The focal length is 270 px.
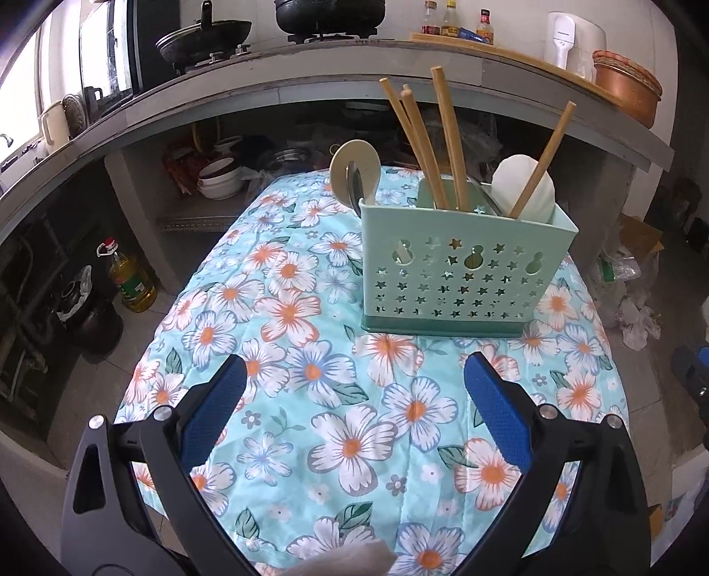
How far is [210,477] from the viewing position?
0.529ft

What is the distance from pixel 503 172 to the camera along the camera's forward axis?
0.681 ft

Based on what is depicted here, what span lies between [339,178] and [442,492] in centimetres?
26.8

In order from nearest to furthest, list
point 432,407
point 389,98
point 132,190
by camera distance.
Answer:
point 389,98, point 432,407, point 132,190

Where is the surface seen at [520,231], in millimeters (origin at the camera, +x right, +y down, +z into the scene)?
(126, -39, 179)

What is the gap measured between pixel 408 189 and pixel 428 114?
276 millimetres

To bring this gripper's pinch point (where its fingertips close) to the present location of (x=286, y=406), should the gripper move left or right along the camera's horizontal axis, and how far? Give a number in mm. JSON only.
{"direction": "left", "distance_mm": 60}

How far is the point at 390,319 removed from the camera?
266 millimetres

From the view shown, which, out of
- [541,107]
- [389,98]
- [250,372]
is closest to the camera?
[389,98]

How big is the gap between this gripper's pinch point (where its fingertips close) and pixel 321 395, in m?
0.12

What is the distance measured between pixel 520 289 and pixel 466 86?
1.200ft

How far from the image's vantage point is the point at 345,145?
20.2cm

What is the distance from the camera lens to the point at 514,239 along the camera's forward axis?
185 mm

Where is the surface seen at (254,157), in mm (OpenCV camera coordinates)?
(-387, -473, 908)

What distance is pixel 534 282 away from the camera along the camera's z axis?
213mm

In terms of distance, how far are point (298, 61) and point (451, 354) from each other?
503 mm

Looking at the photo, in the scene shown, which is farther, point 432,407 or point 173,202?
point 173,202

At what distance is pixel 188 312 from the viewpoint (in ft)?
0.90

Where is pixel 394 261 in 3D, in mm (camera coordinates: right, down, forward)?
(30, -17, 216)

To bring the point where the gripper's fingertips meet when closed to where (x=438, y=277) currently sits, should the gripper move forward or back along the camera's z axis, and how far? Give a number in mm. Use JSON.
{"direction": "forward", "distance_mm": 92}

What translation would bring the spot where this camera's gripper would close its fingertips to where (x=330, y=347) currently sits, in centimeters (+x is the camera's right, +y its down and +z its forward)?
(-2.4, 2.8, 12.7)

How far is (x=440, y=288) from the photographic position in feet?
0.77

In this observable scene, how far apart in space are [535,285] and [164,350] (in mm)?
392

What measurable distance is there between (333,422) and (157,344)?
0.23m

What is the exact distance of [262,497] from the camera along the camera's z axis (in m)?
0.16

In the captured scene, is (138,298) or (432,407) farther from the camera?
(138,298)

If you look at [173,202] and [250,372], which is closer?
[250,372]
